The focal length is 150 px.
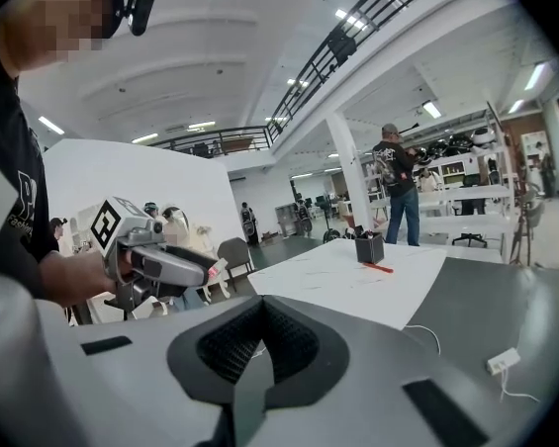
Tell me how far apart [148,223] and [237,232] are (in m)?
2.314

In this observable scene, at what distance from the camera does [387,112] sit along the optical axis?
266.0 cm

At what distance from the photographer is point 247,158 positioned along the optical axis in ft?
13.092

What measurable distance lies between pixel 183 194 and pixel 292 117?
3.306 metres

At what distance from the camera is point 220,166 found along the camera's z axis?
2358 millimetres

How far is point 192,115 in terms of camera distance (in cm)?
508.2

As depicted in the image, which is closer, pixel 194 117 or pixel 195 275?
pixel 195 275

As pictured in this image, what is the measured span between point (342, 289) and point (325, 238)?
222.6cm

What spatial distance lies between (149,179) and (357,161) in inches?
131.14

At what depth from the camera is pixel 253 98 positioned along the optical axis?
4347 millimetres

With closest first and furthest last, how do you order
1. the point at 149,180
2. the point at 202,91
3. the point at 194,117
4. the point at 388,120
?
the point at 149,180
the point at 388,120
the point at 202,91
the point at 194,117

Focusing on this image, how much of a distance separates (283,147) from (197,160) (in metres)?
2.392

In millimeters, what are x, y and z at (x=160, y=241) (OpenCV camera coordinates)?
(-183, 28, 190)

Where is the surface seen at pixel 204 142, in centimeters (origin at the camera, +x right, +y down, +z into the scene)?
(-230.6, -254.8, 400.1)

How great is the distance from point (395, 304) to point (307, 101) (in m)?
3.895

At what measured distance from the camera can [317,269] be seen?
0.698 m

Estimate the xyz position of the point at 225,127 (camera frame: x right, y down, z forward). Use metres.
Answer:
(-2.653, -4.891, 6.468)

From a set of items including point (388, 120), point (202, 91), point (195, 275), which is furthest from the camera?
point (202, 91)

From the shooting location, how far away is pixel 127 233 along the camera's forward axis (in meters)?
0.133

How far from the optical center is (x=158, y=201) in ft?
6.125

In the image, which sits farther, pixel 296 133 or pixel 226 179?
pixel 296 133

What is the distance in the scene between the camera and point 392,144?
4.664ft

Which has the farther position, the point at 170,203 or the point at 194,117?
the point at 194,117
